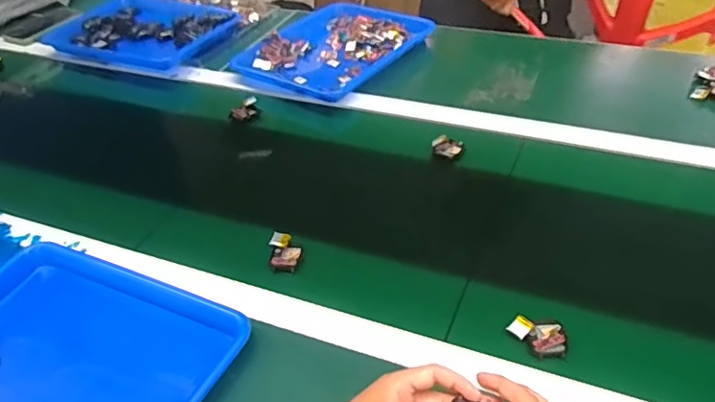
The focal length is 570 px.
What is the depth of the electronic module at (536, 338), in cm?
57.7
